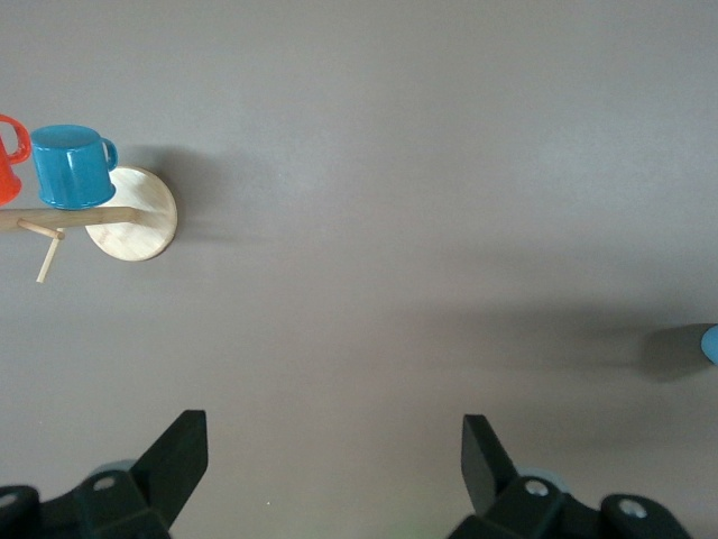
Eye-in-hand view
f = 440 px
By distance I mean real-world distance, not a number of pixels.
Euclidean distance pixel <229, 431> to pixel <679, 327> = 67.6 cm
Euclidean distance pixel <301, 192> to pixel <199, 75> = 20.5 cm
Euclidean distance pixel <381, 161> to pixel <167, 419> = 50.1 cm
